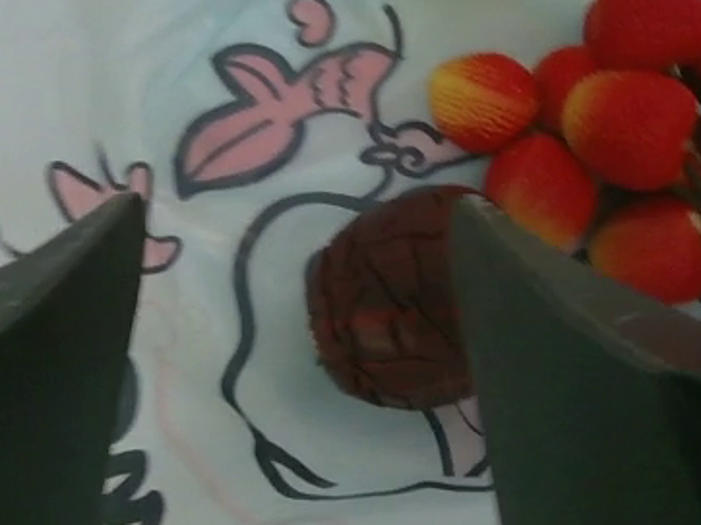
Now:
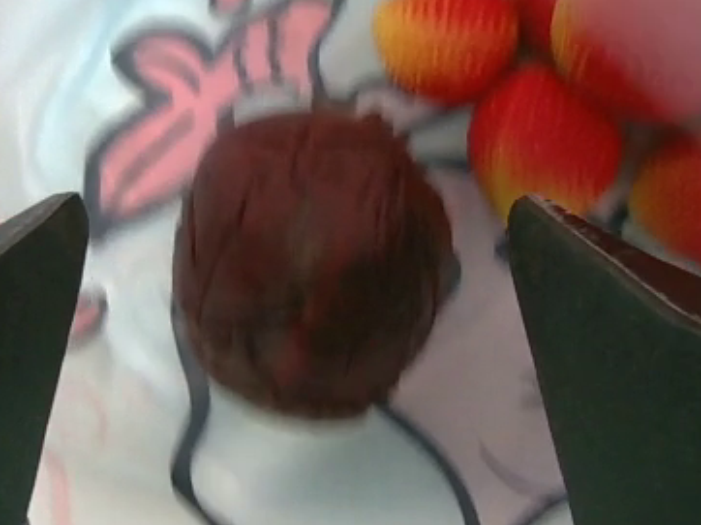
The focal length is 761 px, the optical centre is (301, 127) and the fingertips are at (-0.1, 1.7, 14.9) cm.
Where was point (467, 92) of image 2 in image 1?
[492, 146]
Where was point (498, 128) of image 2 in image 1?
[512, 176]
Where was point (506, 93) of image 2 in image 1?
[522, 153]
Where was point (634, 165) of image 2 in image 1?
[600, 217]
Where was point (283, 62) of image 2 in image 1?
[349, 95]
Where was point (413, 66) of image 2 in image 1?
[457, 119]
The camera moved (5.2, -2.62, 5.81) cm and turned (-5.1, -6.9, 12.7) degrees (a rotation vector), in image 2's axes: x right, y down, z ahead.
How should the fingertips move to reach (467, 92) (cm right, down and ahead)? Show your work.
Match in image 1: (492, 146)
Lens distortion: small
With the camera's turn undone = (492, 146) rotated by (5.1, 6.9, -12.7) degrees = (585, 23)
Disparity in x = 585 - 467 = 118 px
Pixels from centre = 585 - 301 = 284 px
Depth = (focal length * move right - pixels from centre * move ahead) / disparity = (761 * 5.2 - 284 * 5.81) / 118 = (3957.2 - 1650.04) / 118 = 2307.16 / 118 = 19.6 cm
Right of the camera = (x - centre x) * depth / focal length = (467 - 301) * 19.6 / 761 = 4.3 cm
Down from the camera = (y - centre y) * depth / focal length = (92 - 127) * 19.6 / 761 = -0.9 cm
Offset = (right, down, depth) - fingertips = (4.3, -0.9, 19.6) - (-0.1, 1.7, 14.9) = (4.4, -2.6, 4.7) cm
If I closed now, would that point be between the fingertips? no
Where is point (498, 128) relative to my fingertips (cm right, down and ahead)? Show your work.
Match in image 1: (512, 176)
Lens distortion: small
With the camera's turn undone = (512, 176) rotated by (5.1, 6.9, -12.7) degrees = (613, 49)
Disparity in x = 613 - 498 = 115 px
Pixels from centre = 613 - 301 = 312 px
Depth = (focal length * move right - pixels from centre * move ahead) / disparity = (761 * 5.2 - 312 * 5.81) / 115 = (3957.2 - 1812.72) / 115 = 2144.48 / 115 = 18.6 cm
Right of the camera = (x - centre x) * depth / focal length = (498 - 301) * 18.6 / 761 = 4.8 cm
Down from the camera = (y - centre y) * depth / focal length = (128 - 127) * 18.6 / 761 = 0.0 cm
Offset = (right, down, depth) - fingertips = (4.8, 0.0, 18.6) - (-0.1, 1.7, 14.9) = (4.9, -1.7, 3.7) cm
If I closed now, would that point be between the fingertips? no
